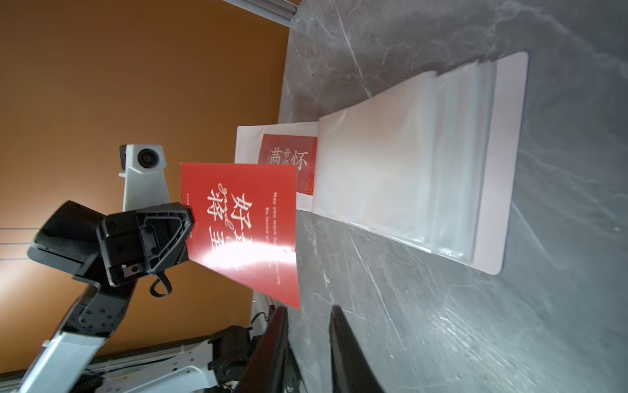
What move in the gripper's own frame would carry the fingertips to the red card at 240,198? Answer in a sentence.
Answer: In the tool frame, the red card at 240,198 is offset from the fingertips by 5cm left, 0cm up and 9cm forward.
